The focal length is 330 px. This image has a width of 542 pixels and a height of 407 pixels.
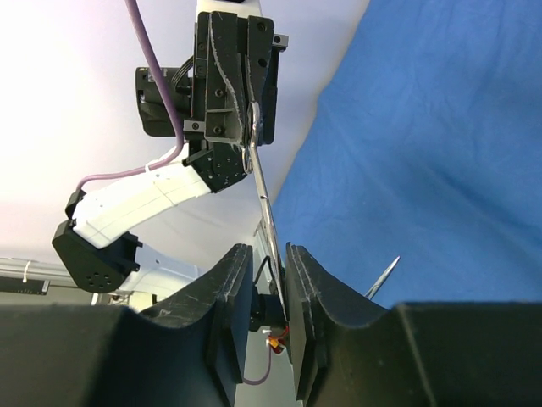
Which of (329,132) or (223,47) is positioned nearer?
(223,47)

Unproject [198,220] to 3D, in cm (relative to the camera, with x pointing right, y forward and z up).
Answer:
(-18.6, 87.9, -4.9)

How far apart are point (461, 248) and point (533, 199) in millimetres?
86

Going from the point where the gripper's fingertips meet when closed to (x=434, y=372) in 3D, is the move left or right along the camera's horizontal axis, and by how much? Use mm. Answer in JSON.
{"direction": "right", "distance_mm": 17}

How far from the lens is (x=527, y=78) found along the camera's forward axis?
33.9cm

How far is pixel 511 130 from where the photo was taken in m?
0.341

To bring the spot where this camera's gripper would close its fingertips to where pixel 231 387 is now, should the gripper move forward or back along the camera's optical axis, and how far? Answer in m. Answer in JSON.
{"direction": "back", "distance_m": 0.073}

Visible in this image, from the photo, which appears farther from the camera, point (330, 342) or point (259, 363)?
point (259, 363)

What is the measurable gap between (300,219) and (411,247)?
0.308 m

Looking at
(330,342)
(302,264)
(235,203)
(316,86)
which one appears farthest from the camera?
(235,203)

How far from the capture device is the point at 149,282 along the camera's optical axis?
0.515 meters

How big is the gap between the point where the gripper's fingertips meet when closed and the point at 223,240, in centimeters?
80.4

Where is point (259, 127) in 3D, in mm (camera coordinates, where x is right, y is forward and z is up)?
(-6, 218, 49)

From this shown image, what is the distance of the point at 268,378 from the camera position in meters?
0.706

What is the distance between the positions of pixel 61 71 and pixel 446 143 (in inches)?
25.40

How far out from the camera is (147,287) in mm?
519

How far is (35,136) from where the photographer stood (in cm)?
65.3

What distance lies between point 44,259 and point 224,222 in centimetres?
45.8

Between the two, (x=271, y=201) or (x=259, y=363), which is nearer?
(x=259, y=363)

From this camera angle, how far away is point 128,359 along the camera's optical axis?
3.0cm

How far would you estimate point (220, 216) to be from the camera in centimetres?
88.7

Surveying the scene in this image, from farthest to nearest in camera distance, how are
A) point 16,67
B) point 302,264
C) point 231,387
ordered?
point 16,67 → point 302,264 → point 231,387

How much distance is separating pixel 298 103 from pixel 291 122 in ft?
0.149

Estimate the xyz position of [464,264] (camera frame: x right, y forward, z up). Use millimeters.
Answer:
(212, 358, -67)

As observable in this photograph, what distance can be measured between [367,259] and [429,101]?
0.782ft

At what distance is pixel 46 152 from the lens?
2.214ft

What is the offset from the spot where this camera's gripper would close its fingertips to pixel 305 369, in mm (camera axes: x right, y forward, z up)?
(11, -76, -18)
